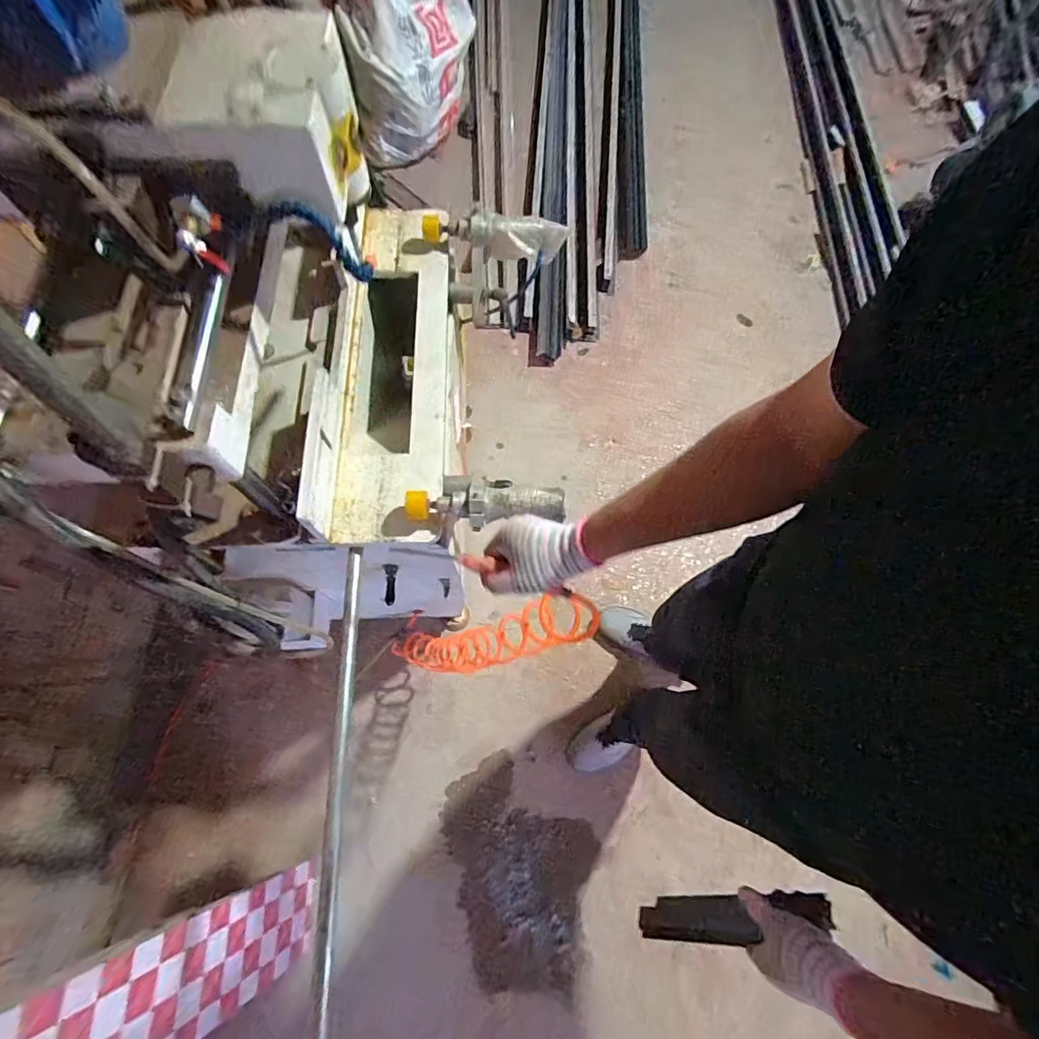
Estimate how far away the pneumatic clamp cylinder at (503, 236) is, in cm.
88.8
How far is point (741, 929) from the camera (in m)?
0.586
